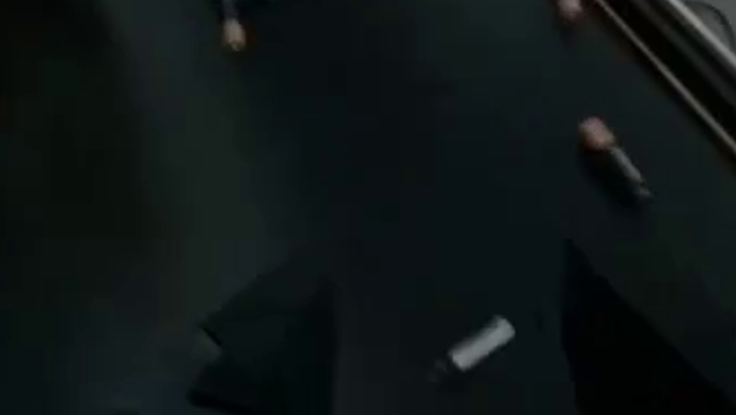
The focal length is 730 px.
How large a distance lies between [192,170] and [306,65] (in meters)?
0.095

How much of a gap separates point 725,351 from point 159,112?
39.8 cm

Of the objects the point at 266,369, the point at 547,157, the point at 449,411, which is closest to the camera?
the point at 266,369

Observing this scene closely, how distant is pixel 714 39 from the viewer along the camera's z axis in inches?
15.90

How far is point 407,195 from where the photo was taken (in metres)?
0.386

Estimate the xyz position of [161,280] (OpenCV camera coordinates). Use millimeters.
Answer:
(-104, 36, 371)

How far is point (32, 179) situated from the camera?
0.409 meters

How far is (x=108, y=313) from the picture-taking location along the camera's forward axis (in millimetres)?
364

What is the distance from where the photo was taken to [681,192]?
1.230ft

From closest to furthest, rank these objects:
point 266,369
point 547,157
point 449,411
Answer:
point 266,369
point 449,411
point 547,157

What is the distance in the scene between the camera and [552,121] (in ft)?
1.322

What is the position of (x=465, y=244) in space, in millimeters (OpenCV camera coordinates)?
(49, 18, 369)

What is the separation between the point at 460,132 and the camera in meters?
0.404

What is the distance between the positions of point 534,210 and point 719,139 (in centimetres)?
11.2

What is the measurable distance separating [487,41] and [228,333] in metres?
0.388

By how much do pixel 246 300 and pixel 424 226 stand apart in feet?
0.968

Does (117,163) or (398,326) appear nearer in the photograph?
(398,326)

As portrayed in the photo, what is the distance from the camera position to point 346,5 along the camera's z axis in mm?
461

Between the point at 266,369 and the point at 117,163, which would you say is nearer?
the point at 266,369

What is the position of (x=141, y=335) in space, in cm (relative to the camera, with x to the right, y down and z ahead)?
(-10.9, 6.1, 35.7)

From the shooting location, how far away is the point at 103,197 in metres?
0.400

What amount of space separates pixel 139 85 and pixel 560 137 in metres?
0.252

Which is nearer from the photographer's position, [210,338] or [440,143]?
[210,338]
